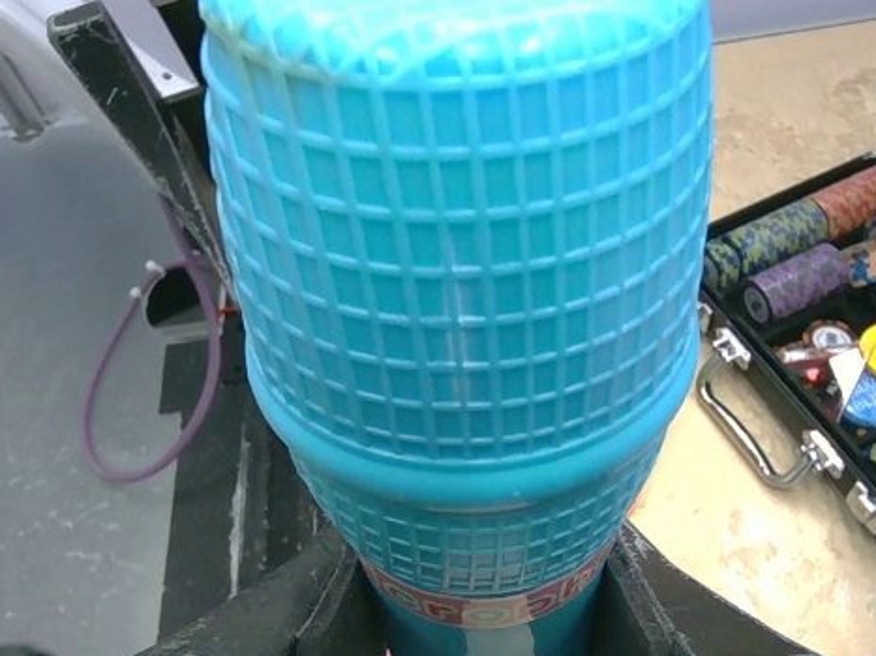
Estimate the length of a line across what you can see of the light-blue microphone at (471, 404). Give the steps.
True size ~ 3.7 cm
Edge pixels: (261, 404), (678, 404)
Apparent size = 678 - 261 = 417 px
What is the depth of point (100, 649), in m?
0.508
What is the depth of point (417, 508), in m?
0.072
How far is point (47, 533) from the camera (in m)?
0.556
